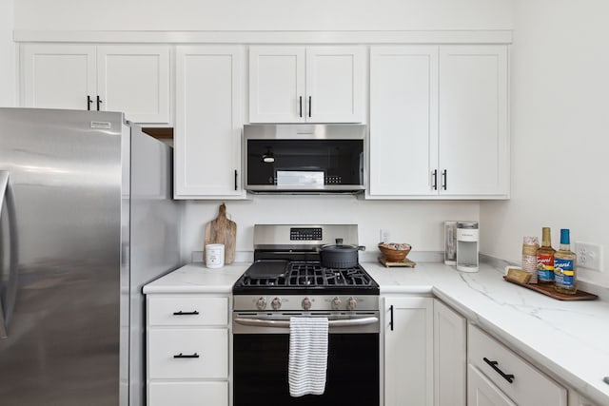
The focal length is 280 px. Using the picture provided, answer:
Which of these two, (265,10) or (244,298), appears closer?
(244,298)

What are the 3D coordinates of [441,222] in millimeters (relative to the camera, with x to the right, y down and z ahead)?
(1062, 155, 2184)

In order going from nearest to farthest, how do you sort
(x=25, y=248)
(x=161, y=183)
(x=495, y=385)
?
(x=495, y=385), (x=25, y=248), (x=161, y=183)

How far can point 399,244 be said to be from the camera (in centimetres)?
204

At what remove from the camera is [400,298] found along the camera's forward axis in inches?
60.7

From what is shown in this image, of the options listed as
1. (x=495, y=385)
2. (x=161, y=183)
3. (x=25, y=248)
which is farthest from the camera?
(x=161, y=183)

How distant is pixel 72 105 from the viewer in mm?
1829

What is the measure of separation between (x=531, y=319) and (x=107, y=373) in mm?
1874

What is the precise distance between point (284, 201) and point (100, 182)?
1179mm

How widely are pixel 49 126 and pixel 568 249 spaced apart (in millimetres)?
2539

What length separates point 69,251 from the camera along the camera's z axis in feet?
4.35

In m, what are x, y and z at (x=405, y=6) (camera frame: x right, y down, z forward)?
(0.71, -1.38, 1.96)

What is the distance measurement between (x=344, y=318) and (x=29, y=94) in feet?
7.90

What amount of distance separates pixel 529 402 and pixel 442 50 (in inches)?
74.9

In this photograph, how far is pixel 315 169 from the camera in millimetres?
1825

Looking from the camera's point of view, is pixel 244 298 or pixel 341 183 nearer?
pixel 244 298

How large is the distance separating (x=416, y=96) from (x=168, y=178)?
1738mm

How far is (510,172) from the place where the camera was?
1.85 metres

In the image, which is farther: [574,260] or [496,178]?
[496,178]

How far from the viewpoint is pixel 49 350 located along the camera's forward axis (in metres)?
1.32

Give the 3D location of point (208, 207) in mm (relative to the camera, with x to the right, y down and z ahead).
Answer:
(-744, 37, 2186)

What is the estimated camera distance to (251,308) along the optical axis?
1515mm

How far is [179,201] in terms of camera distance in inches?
82.4
